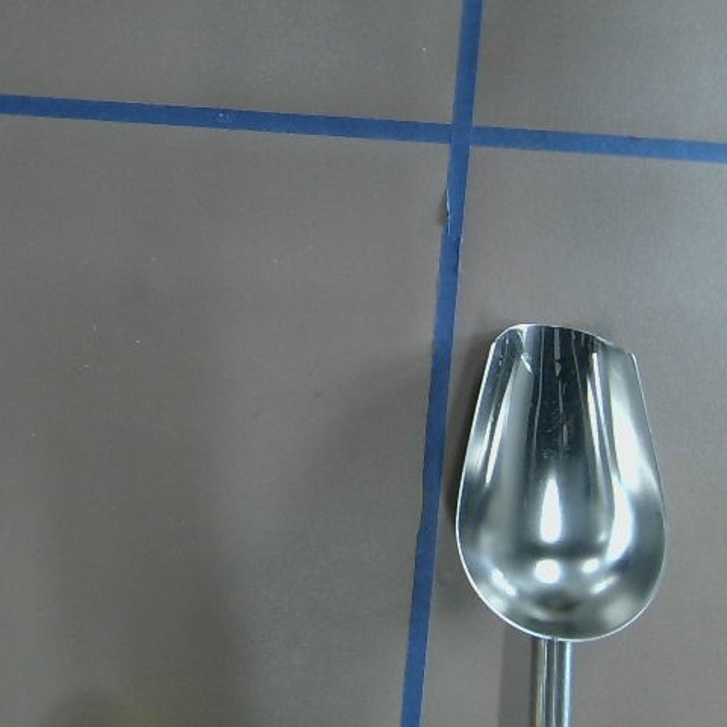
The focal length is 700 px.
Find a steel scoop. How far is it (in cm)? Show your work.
Position in the image: (561, 503)
Edge pixels: (456, 521), (663, 532)
Apparent size = √((663 − 456)² + (532 − 521)²) = 207 px
Actual size ≈ 9.8 cm
Depth = focal length × actual size ÷ apparent size = 700 × 9.8 ÷ 207 = 33.1 cm
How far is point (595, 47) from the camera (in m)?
0.353
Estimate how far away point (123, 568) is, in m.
0.367
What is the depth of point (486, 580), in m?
0.344
